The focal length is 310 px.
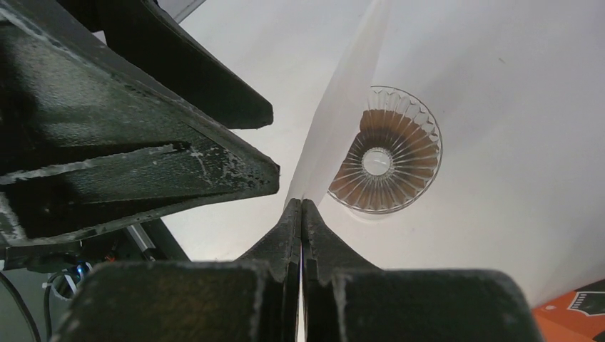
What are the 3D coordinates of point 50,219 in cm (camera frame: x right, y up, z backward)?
(-8.3, -1.6, -9.8)

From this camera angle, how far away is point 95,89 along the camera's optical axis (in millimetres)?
86

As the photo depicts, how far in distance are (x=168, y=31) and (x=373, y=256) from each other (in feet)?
1.141

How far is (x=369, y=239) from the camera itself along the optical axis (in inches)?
16.03

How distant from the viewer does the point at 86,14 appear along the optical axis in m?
0.135

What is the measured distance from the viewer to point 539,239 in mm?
374

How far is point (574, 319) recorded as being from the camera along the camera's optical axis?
300 mm

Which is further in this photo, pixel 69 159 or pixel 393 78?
pixel 393 78

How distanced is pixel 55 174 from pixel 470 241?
418 mm

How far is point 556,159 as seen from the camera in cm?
39.3

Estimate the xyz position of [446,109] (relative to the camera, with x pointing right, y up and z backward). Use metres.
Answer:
(0.200, 0.088, -0.434)

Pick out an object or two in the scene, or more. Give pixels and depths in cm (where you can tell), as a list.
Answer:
- coffee filter (342, 107)
- dripper (389, 153): 28.9 cm

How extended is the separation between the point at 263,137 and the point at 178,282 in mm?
446

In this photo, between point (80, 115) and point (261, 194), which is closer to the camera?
point (80, 115)

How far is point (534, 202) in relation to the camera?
15.15 inches

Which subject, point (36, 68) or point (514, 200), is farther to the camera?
point (514, 200)

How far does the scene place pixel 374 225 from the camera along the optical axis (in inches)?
16.18

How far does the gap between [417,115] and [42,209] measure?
0.845 feet
